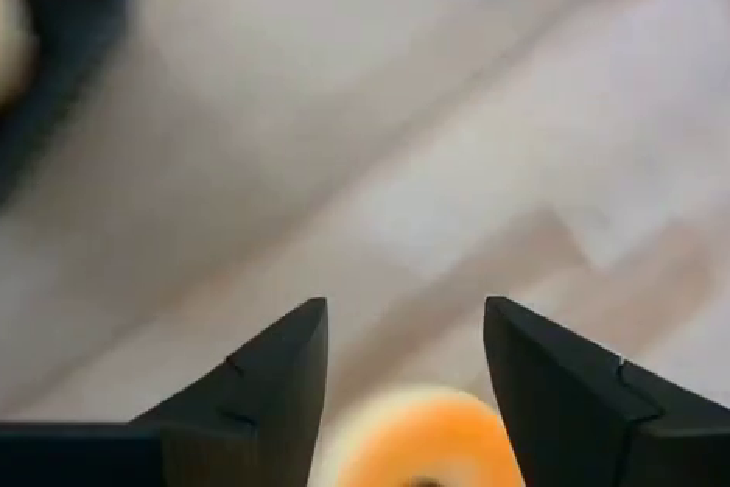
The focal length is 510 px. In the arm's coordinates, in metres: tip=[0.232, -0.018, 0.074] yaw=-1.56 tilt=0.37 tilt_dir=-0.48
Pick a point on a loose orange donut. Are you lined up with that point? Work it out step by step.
Loose orange donut: pixel (410, 444)
Going straight down, the gripper lands at: (350, 272)
Gap right in the image ≈ 0.017 m
Gap up in the image ≈ -0.057 m
Image right, in the arm's axes = (cos(yaw), sin(yaw)) = (cos(-1.56), sin(-1.56)) = (0.011, -1.000)
Image up, in the arm's axes = (-sin(yaw), cos(yaw)) = (1.000, 0.011)
Move = gap right · image right + gap up · image up = 0.017 · (0.011, -1.000) + (-0.057) · (1.000, 0.011) = (-0.057, -0.018) m
Target = tip + move = (0.232, -0.018) + (-0.057, -0.018) = (0.175, -0.036) m
Distance to move = √((-0.057)² + (-0.018)²) = 0.060 m
Lined up (within 0.02 m)? 0.060 ≥ 0.02, so no
